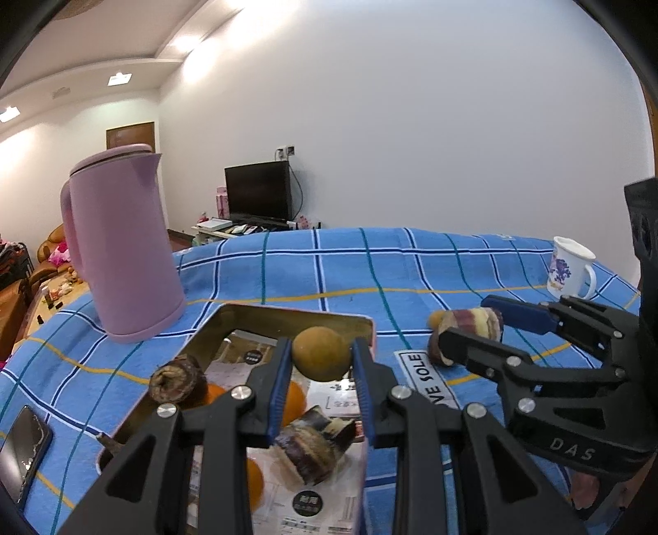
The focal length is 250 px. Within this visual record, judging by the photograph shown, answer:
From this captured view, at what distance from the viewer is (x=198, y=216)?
2.798 metres

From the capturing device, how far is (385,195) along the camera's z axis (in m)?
1.411

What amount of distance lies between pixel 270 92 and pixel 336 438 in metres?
2.188

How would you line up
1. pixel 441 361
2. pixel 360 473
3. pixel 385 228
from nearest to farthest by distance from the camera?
pixel 360 473, pixel 441 361, pixel 385 228

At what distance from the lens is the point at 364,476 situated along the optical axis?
0.123 m

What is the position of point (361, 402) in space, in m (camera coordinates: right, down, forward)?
(0.014, 0.044, 0.084)

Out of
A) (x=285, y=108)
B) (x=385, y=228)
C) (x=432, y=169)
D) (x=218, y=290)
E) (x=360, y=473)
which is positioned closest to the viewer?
(x=360, y=473)

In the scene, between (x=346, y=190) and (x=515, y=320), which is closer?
(x=515, y=320)

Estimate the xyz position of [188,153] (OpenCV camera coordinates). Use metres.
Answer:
(-1.677, -1.607, 2.524)

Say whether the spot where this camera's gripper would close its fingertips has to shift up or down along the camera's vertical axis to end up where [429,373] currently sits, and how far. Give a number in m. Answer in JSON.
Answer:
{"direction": "down", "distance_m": 0.049}

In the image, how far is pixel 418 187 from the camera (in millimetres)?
1269

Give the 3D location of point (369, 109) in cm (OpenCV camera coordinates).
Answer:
(28.2, -103.5, 123.3)

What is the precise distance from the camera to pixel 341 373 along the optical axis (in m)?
0.110

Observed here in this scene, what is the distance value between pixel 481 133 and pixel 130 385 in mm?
1529

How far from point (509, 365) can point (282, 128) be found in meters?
2.000

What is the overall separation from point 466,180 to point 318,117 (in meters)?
1.041

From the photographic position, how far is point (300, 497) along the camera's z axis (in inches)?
4.43

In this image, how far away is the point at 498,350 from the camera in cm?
9.4

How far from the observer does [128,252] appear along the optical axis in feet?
0.710

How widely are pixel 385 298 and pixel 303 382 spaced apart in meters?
0.161

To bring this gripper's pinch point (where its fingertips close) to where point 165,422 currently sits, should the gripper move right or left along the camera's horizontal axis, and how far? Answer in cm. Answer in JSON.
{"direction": "left", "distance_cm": 4.9}

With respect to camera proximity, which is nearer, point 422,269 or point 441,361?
point 441,361

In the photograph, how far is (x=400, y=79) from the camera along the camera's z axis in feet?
3.421

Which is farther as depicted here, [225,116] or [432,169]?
[225,116]

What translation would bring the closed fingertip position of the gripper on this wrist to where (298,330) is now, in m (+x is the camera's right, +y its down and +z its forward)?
(-0.023, 0.012, 0.106)

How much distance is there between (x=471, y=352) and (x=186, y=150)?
136.41 inches

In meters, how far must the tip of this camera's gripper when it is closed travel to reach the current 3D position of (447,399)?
0.130
